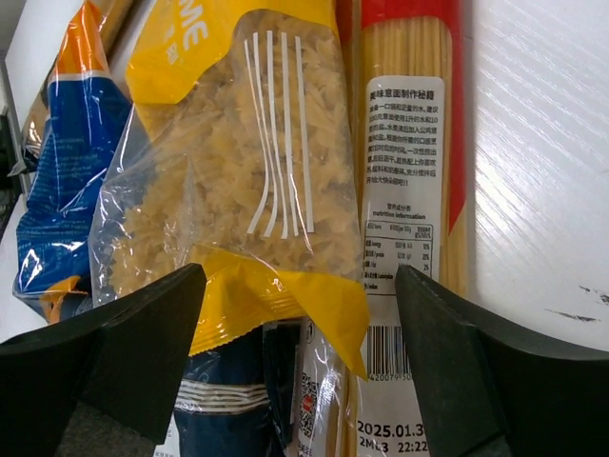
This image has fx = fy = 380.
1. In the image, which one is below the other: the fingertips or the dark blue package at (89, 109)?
the fingertips
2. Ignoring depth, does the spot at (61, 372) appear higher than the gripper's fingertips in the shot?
no
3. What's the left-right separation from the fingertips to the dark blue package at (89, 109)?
left by 0.172 m
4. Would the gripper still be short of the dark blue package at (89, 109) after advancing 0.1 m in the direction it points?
yes
